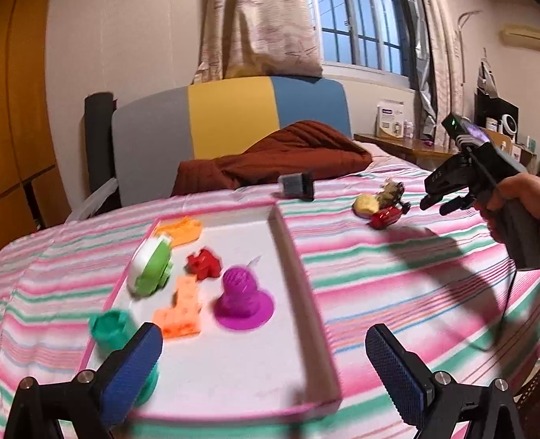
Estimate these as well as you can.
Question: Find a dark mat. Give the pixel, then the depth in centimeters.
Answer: There isn't a dark mat in this view.

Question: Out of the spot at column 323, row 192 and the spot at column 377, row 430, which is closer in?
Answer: the spot at column 377, row 430

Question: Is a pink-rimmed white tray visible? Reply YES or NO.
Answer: YES

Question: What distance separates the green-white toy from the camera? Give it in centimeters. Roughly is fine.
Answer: 21cm

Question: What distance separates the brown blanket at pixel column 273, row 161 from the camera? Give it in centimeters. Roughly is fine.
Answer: 56cm

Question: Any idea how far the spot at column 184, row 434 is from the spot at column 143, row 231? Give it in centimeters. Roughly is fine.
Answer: 35cm

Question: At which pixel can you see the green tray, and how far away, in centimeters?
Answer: This photo doesn't show any green tray.

